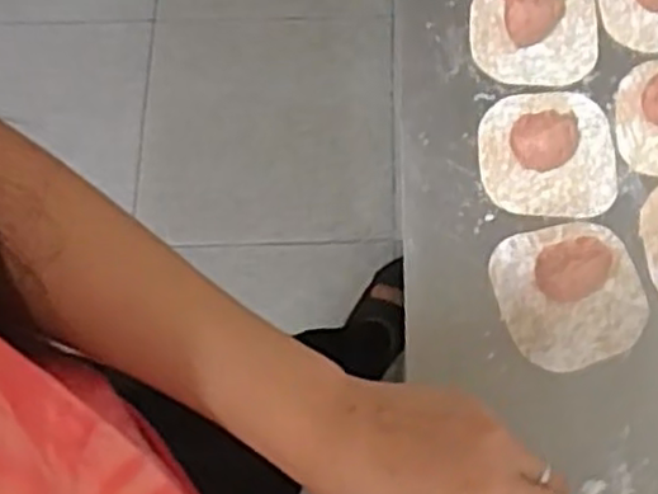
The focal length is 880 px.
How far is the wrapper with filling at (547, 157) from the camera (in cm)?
51.0
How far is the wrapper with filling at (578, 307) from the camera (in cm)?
47.4
